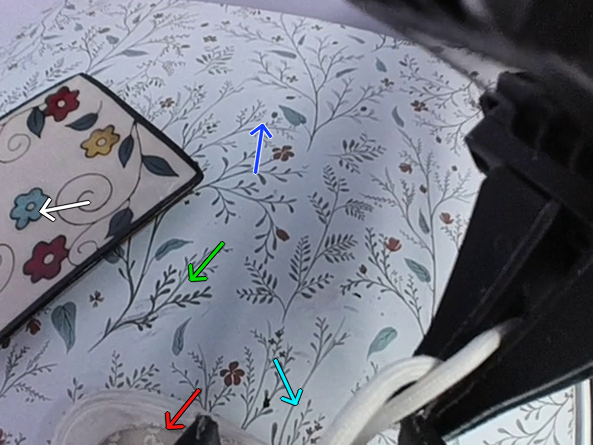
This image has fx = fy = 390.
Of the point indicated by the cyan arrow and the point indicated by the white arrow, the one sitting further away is the point indicated by the white arrow.
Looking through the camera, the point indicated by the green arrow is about 9.7 inches away.
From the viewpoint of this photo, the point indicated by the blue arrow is 13.2 inches away.
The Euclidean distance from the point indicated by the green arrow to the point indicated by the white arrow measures 5.2 inches.
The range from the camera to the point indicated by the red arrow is 6.0 inches.
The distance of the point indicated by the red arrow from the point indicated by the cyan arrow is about 3.2 inches.
